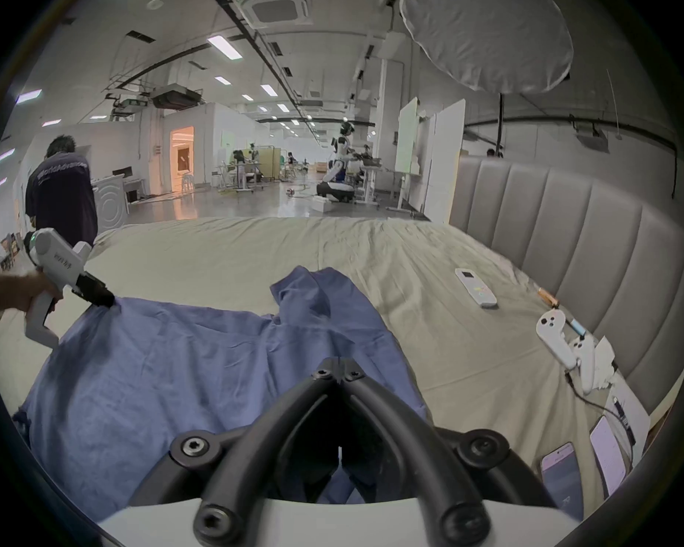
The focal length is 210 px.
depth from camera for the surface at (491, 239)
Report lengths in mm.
627 mm
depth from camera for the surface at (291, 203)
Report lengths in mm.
3629 mm
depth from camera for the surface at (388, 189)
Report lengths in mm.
5108 mm
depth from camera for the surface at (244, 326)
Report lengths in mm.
270 mm
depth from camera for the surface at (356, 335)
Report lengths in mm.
265 mm
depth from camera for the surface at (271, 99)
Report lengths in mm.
5355 mm
